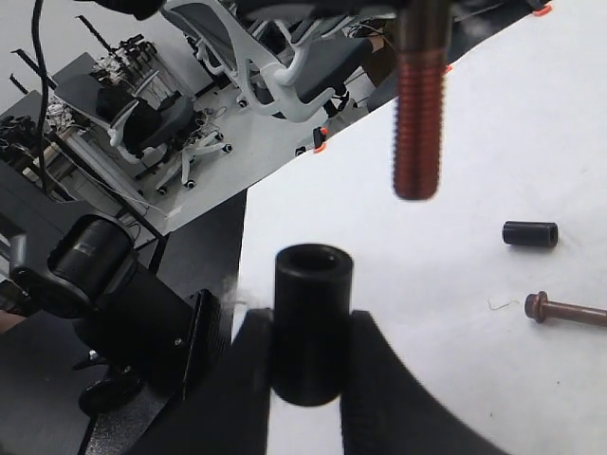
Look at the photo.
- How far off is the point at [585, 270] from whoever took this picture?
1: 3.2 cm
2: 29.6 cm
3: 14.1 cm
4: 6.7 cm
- 2: 29.6 cm
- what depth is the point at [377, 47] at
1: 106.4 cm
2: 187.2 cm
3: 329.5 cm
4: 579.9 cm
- 2: 187.2 cm
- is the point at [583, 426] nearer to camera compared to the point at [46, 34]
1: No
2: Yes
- 2: Yes
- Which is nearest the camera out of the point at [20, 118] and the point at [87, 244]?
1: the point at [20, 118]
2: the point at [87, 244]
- 2: the point at [87, 244]
